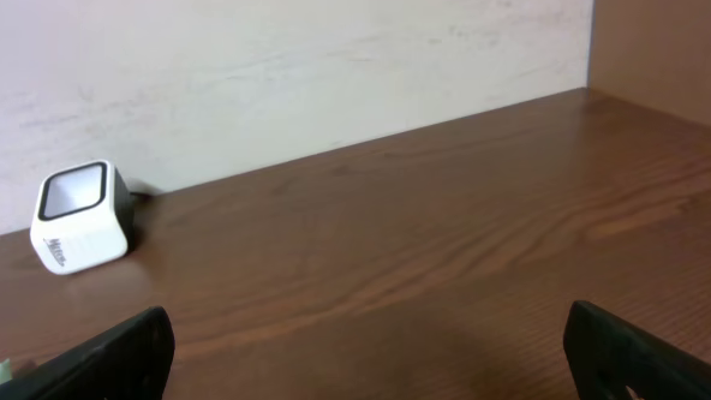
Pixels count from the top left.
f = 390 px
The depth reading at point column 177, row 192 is 60.0 centimetres.
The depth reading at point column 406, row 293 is 33.9 centimetres.
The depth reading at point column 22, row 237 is 56.3 centimetres.
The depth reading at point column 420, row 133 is 63.1 centimetres.
